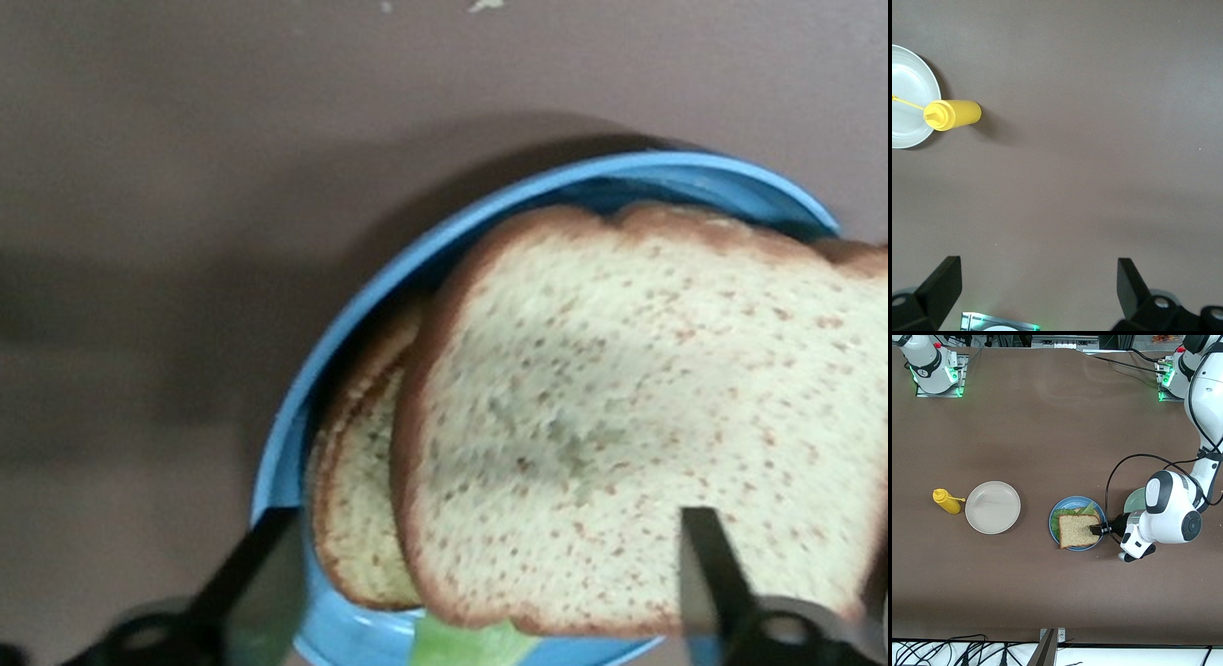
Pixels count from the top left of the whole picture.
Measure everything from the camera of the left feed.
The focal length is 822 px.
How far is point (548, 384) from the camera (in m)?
0.202
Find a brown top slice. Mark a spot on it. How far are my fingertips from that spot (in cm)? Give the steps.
Where the fingertips would meet: pixel (493, 538), depth ≈ 16.4 cm
Brown top slice: pixel (675, 421), depth ≈ 21.6 cm
Ahead = object depth - fingertip depth = 21.6 - 16.4 = 5.2 cm
Right of the fingertips ≈ 4.5 cm
Down from the fingertips ≈ -1.1 cm
Total distance = √(ahead² + right² + down²) = √(5.2² + 4.5² + (-1.1)²) = 7.0 cm
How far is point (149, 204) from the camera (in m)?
0.186
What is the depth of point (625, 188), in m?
0.228
